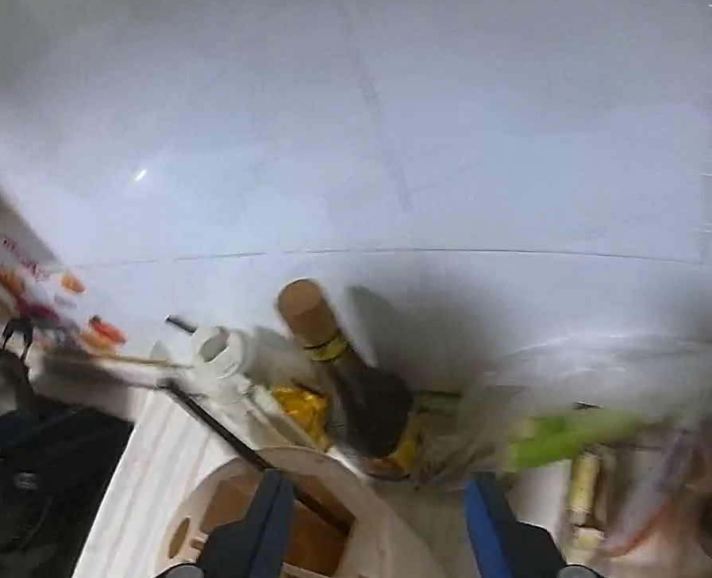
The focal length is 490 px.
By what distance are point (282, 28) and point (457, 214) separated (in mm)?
150

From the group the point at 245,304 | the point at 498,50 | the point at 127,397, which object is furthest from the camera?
the point at 127,397

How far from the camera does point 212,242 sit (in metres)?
0.383

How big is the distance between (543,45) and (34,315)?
2.397 ft

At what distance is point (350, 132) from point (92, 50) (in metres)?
0.184

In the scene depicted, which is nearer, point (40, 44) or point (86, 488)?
point (40, 44)

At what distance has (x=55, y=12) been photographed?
0.240m

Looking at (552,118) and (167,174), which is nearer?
(552,118)

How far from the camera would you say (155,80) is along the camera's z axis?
0.272m

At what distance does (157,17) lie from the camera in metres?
0.236

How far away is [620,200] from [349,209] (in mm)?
167

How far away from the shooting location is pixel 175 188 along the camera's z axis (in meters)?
0.346

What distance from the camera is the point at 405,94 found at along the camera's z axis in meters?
0.241

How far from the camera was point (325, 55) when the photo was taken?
236 millimetres

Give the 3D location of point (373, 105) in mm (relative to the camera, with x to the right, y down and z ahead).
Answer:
(8, -100, 252)

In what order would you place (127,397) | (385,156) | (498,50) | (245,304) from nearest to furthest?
(498,50) → (385,156) → (245,304) → (127,397)

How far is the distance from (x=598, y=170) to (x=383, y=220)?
5.44 inches

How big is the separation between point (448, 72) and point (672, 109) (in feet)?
0.369

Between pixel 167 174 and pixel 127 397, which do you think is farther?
pixel 127 397

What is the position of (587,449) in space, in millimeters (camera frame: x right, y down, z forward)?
(161, 108, 299)

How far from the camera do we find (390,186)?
0.292 meters

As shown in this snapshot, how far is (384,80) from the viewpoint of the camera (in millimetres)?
238

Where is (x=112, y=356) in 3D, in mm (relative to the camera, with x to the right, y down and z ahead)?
(-355, 87, 643)
